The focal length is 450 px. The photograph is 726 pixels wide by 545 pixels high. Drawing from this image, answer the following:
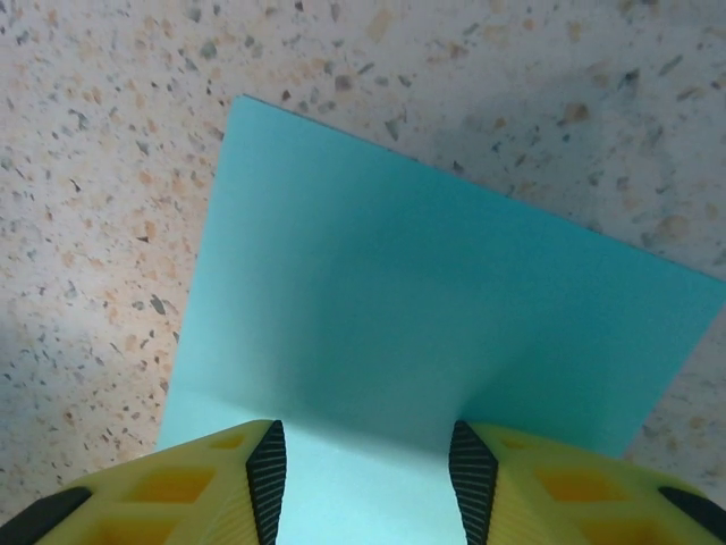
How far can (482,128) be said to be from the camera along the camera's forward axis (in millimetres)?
77

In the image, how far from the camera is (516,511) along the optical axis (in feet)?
0.199

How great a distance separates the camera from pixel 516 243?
8.0cm

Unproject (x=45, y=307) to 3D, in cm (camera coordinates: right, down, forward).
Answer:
(-8.5, 0.8, 11.8)

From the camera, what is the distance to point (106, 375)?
0.386 ft

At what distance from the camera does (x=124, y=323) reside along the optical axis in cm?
11.1

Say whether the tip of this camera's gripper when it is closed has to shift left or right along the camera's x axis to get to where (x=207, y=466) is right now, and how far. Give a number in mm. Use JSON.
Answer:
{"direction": "left", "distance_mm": 26}

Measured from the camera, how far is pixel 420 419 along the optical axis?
9.4 centimetres

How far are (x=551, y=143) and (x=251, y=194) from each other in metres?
0.058

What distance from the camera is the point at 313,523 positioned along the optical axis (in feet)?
0.360

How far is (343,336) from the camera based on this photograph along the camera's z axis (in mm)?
95

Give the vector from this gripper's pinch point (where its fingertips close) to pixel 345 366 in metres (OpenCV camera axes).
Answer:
(-0.006, -0.015, 0.003)

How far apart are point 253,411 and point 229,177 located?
0.180 ft

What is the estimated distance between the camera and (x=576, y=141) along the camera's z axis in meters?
0.073

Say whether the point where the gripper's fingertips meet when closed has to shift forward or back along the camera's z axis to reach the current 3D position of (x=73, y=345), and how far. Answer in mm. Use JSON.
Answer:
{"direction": "forward", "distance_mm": 25}

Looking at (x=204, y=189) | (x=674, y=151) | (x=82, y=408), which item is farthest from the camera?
(x=82, y=408)

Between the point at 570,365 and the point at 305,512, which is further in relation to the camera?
the point at 305,512

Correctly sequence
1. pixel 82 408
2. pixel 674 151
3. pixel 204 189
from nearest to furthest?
pixel 674 151, pixel 204 189, pixel 82 408

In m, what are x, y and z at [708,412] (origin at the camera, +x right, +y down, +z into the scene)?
(0.061, 0.024, 0.078)

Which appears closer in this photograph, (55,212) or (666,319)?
(666,319)

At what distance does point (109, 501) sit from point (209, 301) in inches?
1.94

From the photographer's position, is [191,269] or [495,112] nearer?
[495,112]

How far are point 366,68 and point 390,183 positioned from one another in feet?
0.068

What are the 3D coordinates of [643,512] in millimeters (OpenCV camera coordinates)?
(36, 30, 57)

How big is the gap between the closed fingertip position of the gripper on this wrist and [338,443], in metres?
0.012

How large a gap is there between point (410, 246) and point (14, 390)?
0.416ft
